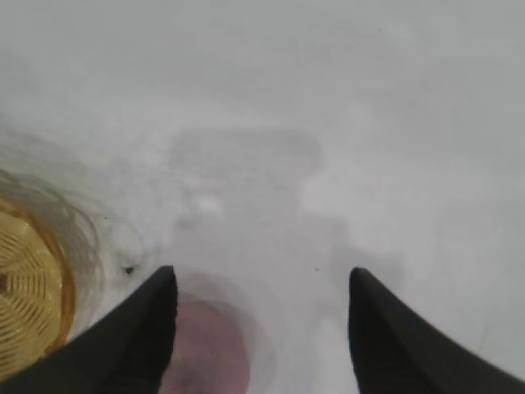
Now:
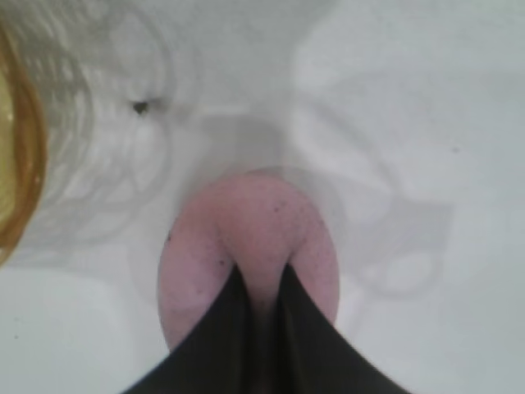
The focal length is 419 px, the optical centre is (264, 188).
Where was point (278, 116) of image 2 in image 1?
[207, 265]
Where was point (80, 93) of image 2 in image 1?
[97, 267]
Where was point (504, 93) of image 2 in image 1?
[338, 234]
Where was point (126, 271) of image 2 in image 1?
hidden
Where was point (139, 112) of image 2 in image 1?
[129, 273]
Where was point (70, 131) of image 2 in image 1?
[92, 289]
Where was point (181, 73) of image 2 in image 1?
[150, 249]
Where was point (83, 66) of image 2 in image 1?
[99, 253]
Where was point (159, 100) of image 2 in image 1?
[138, 265]
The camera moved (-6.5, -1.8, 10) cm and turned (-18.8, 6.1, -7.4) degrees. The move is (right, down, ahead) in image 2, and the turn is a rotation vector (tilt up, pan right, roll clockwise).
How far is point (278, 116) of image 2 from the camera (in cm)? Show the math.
Same point in image 1: (207, 265)
Lens distortion: small
With the camera's turn undone = (207, 265) rotated by (18.8, -6.1, 7.4) degrees = (160, 115)
Shift in x = 160 - 278 = -118 px
Pixels from centre = 160 - 264 = -104 px
Depth = (focal length · move right - pixels from centre · move ahead) / shift = (419 · (-6.5) - (-104) · 10) / (-118) = (-2723.5 - (-1040)) / (-118) = -1683.5 / (-118) = 14.3 cm
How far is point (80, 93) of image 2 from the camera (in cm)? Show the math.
Same point in image 1: (97, 267)
Lens distortion: small
With the camera's turn undone = (97, 267) rotated by (18.8, -6.1, 7.4) degrees = (42, 102)
Shift in x = 42 - 80 = -38 px
Pixels from centre = 42 - 264 = -222 px
Depth = (focal length · move right - pixels from centre · move ahead) / shift = (419 · (-6.5) - (-222) · 10) / (-38) = (-2723.5 - (-2220)) / (-38) = -503.5 / (-38) = 13.2 cm
